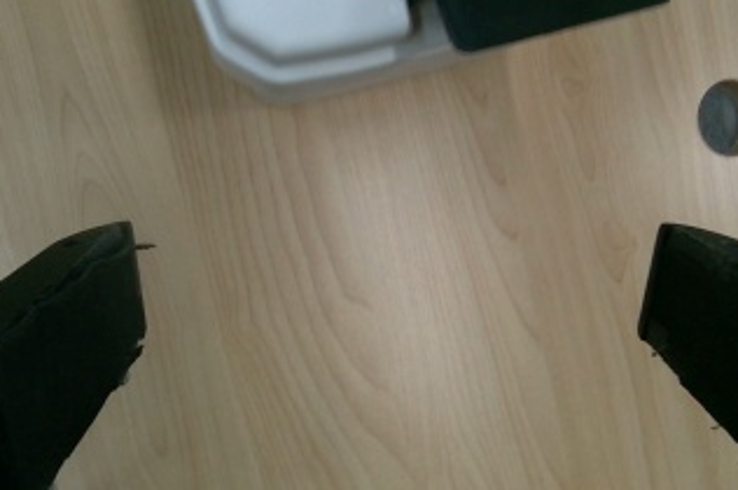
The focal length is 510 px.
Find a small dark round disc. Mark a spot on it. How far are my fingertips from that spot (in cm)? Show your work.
Where the fingertips would meet: at (389, 239), depth: about 11.2 cm
Small dark round disc: at (729, 115), depth: about 32.6 cm
Forward = object depth - fingertip depth = 32.6 - 11.2 = 21.4 cm
Right of the fingertips: about 23.8 cm
Down from the fingertips: about -6.8 cm
Straight-line distance = sqrt(forward^2 + right^2 + down^2) = sqrt(21.4^2 + 23.8^2 + (-6.8)^2) = 32.7 cm
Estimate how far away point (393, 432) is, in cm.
29.8
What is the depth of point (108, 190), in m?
0.267
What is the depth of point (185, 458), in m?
0.280
